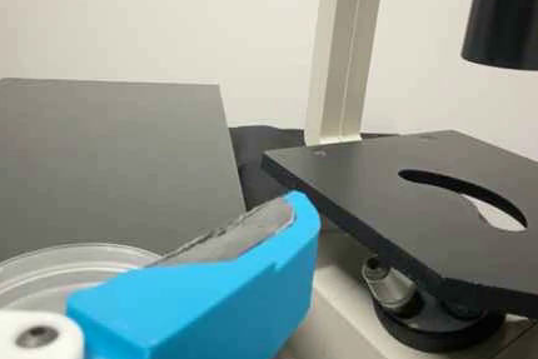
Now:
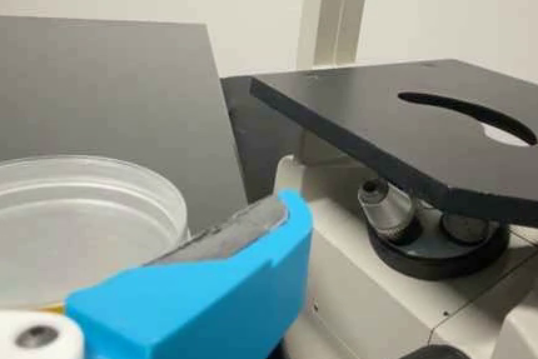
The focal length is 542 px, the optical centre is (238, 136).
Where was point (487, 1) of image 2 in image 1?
hidden
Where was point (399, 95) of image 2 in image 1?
[399, 173]
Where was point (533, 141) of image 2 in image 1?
[525, 224]
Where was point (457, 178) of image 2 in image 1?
[450, 267]
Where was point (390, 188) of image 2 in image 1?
[392, 269]
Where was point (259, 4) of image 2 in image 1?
[270, 57]
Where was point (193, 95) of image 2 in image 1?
[208, 166]
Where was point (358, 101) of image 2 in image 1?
[361, 181]
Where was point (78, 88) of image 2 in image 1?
[101, 159]
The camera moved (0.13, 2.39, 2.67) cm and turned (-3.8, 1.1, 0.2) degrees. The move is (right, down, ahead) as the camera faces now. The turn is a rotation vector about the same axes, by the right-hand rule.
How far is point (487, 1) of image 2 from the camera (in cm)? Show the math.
Match in image 1: hidden, so can't triangulate
Depth ≈ 101.6 cm
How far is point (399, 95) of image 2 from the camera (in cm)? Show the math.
Match in image 1: (399, 173)
Lens distortion: small
Without the rotation = (399, 173) rotated by (3.8, -1.1, -0.2) degrees = (387, 136)
Parallax in y = 136 - 95 = 41 px
Pixels from centre = 136 - 136 = 0 px
Depth = (focal length × move down - pixels from centre × move ahead) / parallax = (542 × 2.39 - 0 × 2.67) / 41 = (1295.38 - 0) / 41 = 1295.38 / 41 = 31.6 cm
